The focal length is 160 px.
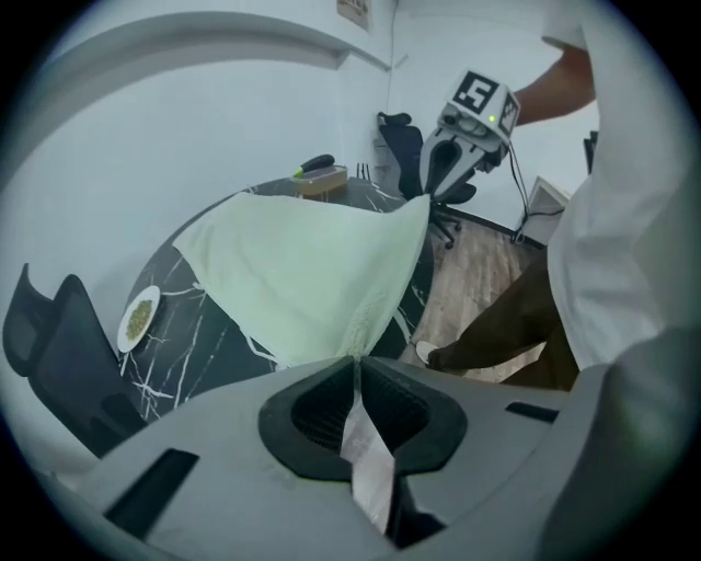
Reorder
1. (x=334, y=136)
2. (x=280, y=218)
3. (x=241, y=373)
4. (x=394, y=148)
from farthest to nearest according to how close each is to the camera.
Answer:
(x=394, y=148), (x=334, y=136), (x=280, y=218), (x=241, y=373)

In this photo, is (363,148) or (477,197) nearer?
(363,148)

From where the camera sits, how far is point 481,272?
1.131 meters

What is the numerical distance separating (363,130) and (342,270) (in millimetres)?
1545

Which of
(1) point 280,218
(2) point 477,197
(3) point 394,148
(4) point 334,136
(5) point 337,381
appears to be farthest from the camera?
(2) point 477,197

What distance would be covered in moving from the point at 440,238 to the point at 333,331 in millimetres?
1527

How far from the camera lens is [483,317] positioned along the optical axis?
1.219 feet

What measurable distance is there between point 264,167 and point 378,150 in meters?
1.153

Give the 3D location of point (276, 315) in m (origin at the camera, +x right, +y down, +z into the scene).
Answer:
(-0.096, 0.045, 0.194)

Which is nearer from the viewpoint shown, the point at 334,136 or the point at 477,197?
the point at 334,136

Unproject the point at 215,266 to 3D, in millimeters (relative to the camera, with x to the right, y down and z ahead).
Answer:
(-261, -23, 258)

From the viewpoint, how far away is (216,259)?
10.70 inches

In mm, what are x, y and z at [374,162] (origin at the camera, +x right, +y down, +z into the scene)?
(200, -1135, 1406)

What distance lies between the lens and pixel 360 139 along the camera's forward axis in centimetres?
116.2

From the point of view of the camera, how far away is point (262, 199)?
0.436 m

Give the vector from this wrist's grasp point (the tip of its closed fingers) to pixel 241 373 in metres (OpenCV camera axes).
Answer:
(-0.133, 0.052, 0.039)

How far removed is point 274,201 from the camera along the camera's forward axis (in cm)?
41.7

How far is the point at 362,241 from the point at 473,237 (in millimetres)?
1697

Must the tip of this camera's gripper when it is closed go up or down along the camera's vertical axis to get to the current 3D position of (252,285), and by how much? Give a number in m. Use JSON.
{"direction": "up", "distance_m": 0.044}

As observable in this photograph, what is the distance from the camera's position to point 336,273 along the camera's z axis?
232 millimetres

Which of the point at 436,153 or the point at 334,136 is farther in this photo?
the point at 334,136

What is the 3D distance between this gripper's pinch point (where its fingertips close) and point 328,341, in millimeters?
73

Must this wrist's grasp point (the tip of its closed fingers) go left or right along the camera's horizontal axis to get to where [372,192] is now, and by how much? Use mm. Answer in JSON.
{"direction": "right", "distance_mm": 46}

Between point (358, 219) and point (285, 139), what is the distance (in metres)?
0.862

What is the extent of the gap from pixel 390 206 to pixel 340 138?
44.48 inches

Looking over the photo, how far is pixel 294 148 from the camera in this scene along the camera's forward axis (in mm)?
790

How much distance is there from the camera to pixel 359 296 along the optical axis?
0.676 feet
